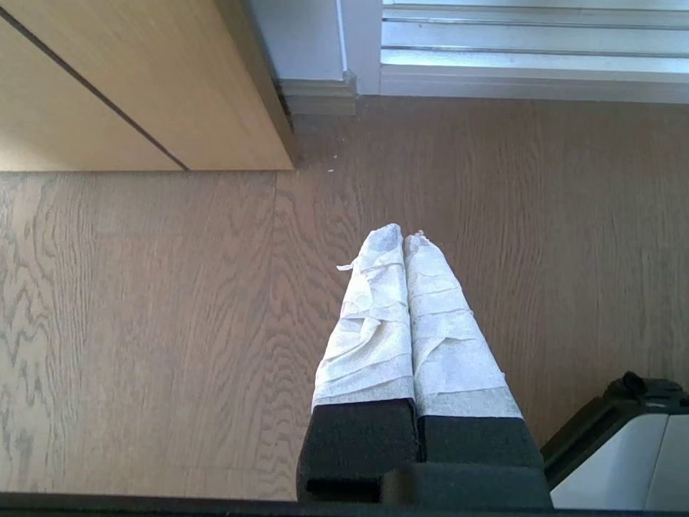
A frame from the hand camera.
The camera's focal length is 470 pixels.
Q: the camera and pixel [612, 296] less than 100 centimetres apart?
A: Yep.
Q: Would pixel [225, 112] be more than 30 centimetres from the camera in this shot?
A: Yep.
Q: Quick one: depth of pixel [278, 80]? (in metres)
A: 0.642 metres.
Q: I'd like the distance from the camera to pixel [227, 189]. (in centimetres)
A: 69.1 centimetres.
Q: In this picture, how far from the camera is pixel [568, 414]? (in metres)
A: 0.637 metres.
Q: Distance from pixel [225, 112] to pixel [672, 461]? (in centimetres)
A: 53.2 centimetres.
